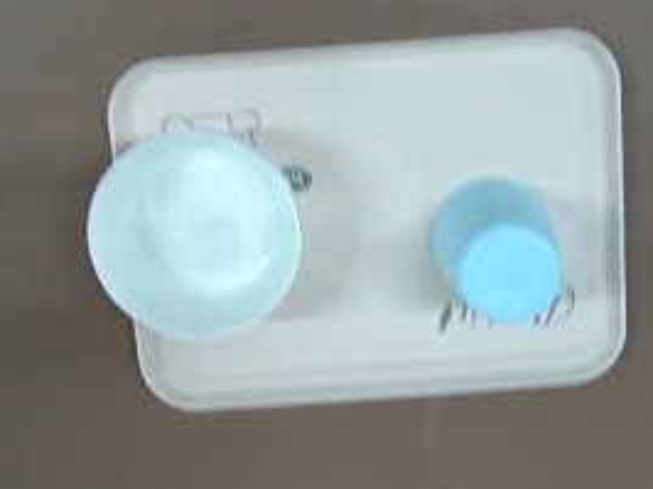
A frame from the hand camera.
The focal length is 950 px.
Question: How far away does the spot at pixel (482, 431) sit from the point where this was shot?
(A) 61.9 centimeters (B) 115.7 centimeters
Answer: A

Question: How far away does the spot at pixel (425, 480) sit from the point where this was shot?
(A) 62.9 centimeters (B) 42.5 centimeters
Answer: A

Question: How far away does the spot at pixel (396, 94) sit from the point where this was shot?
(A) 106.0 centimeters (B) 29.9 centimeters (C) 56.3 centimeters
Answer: C

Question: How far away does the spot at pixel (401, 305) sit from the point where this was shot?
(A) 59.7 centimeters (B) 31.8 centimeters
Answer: A

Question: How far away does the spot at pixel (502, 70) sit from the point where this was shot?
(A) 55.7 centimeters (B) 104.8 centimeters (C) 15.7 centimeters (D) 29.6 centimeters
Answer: A

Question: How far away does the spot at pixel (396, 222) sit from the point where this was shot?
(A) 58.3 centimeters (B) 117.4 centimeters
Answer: A

